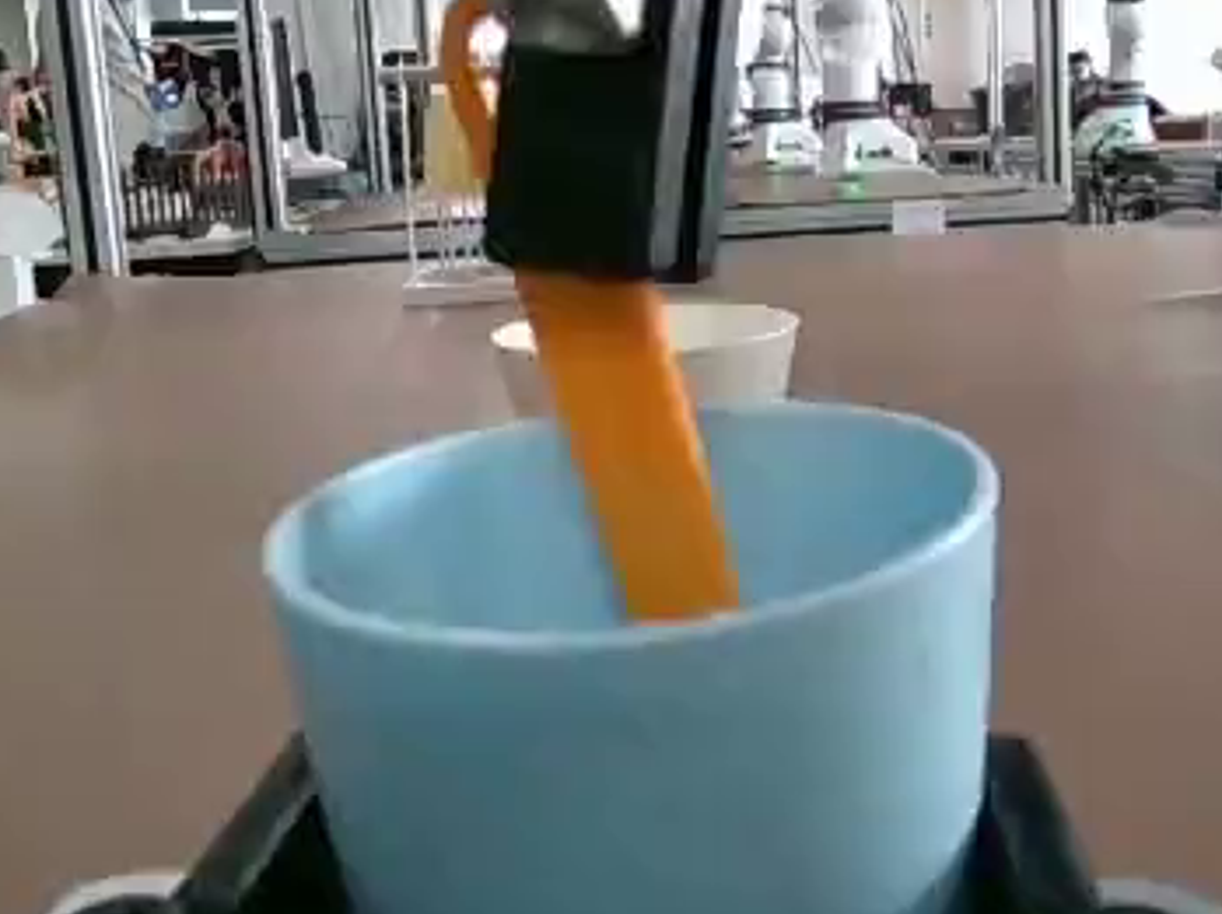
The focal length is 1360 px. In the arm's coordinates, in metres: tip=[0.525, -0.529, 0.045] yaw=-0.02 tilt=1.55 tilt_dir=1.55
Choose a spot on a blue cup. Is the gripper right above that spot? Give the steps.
Blue cup: pixel (656, 796)
Spot straight below the gripper: (673, 778)
Gap right in the picture ≈ 0.005 m
Gap up in the picture ≈ -0.052 m
Picture right, in the arm's axes = (cos(yaw), sin(yaw)) = (cos(-0.02), sin(-0.02)) = (1.000, -0.020)
Picture up, in the arm's axes = (-sin(yaw), cos(yaw)) = (0.020, 1.000)
Move = gap right · picture right + gap up · picture up = 0.005 · (1.000, -0.020) + (-0.052) · (0.020, 1.000) = (0.004, -0.052) m
Goal = tip + move = (0.525, -0.529) + (0.004, -0.052) = (0.529, -0.581) m
Distance to move = √(0.004² + (-0.052)²) = 0.052 m
Lined up (within 0.02 m)? 0.052 ≥ 0.02, so no
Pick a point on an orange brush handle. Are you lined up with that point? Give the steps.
Orange brush handle: pixel (628, 428)
Spot straight below the gripper: (673, 778)
Gap right in the picture ≈ -0.001 m
Gap up in the picture ≈ -0.004 m
Picture right, in the arm's axes = (cos(yaw), sin(yaw)) = (cos(-0.02), sin(-0.02)) = (1.000, -0.020)
Picture up, in the arm's axes = (-sin(yaw), cos(yaw)) = (0.020, 1.000)
Move = gap right · picture right + gap up · picture up = -0.001 · (1.000, -0.020) + (-0.004) · (0.020, 1.000) = (-0.001, -0.004) m
Goal = tip + move = (0.525, -0.529) + (-0.001, -0.004) = (0.524, -0.533) m
Distance to move = √((-0.001)² + (-0.004)²) = 0.004 m
Lined up (within 0.02 m)? 0.004 < 0.02, so yes
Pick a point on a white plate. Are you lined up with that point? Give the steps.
White plate: pixel (719, 351)
Spot straight below the gripper: (673, 778)
Gap right in the picture ≈ -0.007 m, after correcting for the viewing angle (in raw pixels, the point is right of the landing spot)
Gap up in the picture ≈ 0.333 m
Picture right, in the arm's axes = (cos(yaw), sin(yaw)) = (cos(-0.02), sin(-0.02)) = (1.000, -0.020)
Picture up, in the arm's axes = (-sin(yaw), cos(yaw)) = (0.020, 1.000)
Move = gap right · picture right + gap up · picture up = -0.007 · (1.000, -0.020) + 0.333 · (0.020, 1.000) = (0.000, 0.333) m
Goal = tip + move = (0.525, -0.529) + (0.000, 0.333) = (0.525, -0.196) m
Distance to move = √(0.000² + 0.333²) = 0.333 m
Lined up (within 0.02 m)? 0.333 ≥ 0.02, so no
